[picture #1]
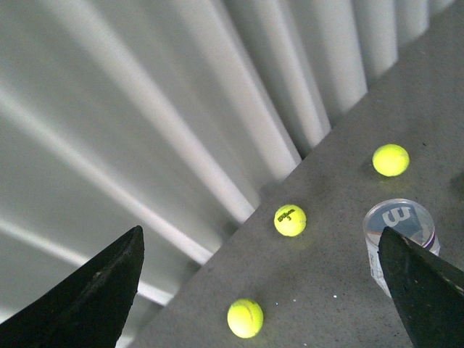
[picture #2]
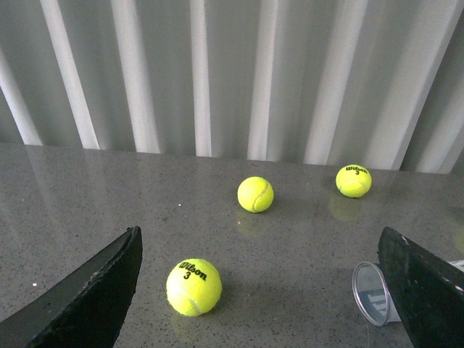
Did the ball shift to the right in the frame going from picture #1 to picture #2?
No
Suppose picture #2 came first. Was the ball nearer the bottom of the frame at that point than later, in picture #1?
Yes
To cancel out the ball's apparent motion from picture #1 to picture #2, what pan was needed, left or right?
Left
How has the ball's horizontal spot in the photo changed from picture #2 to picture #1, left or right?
Right
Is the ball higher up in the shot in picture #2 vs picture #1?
No
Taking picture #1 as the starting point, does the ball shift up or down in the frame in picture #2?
Down
